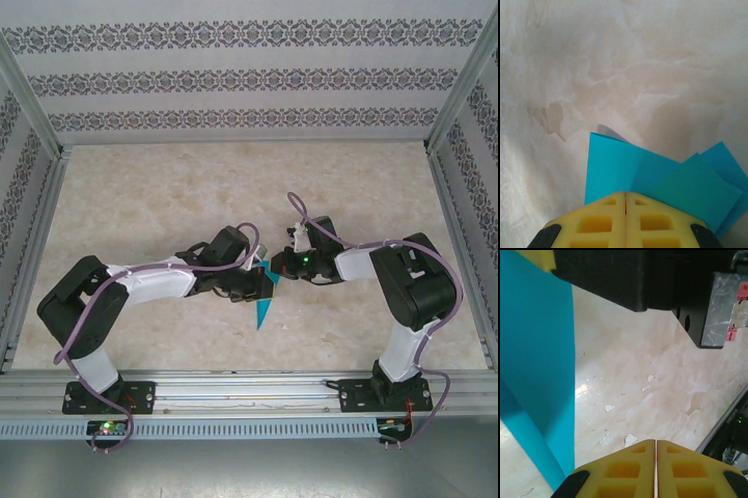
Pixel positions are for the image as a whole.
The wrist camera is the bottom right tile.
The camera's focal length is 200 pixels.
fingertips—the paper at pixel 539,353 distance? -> Approximately 0.080 metres
